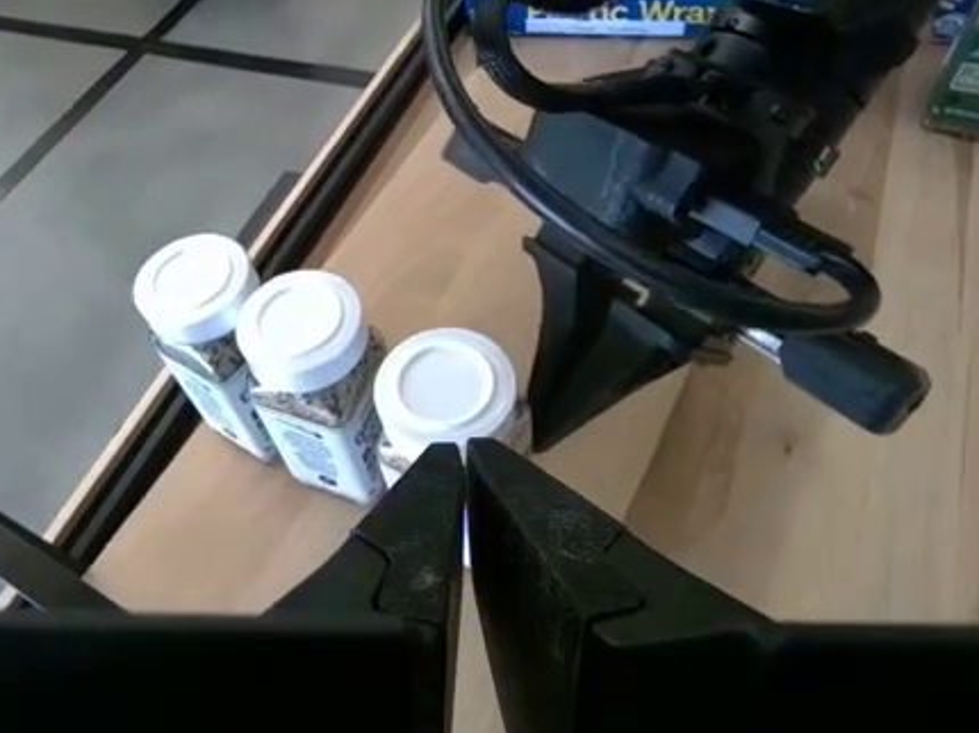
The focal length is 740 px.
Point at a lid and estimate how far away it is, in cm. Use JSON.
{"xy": [299, 326], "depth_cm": 25.2}
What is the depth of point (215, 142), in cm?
188.1
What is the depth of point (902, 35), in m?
0.215
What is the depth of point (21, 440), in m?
1.428
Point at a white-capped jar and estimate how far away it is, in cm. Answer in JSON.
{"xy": [196, 281], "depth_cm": 27.1}
